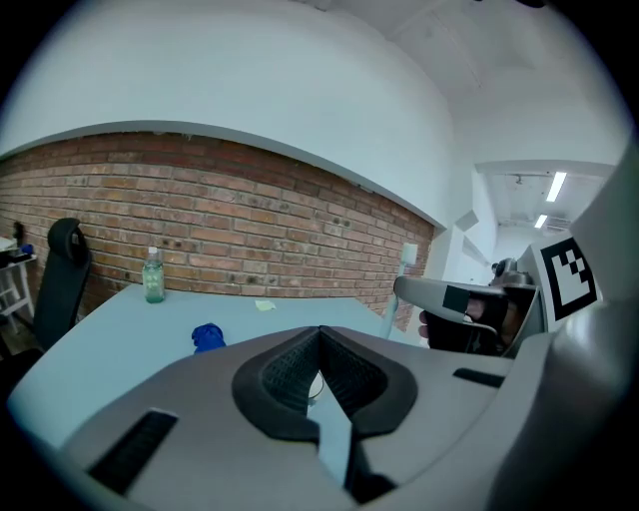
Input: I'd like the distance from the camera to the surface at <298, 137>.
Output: The surface at <298, 137> sits about 52cm away.
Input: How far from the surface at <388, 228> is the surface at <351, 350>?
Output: About 109cm, straight-line.
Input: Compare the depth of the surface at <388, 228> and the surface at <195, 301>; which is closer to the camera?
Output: The surface at <195, 301> sits closer.
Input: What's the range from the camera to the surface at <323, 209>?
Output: That's 78cm.
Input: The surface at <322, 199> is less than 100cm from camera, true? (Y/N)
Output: Y
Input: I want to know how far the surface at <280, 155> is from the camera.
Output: 63cm or so.
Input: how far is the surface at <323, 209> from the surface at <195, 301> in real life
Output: About 75cm apart.
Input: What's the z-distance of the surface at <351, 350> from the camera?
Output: Close to 7cm.
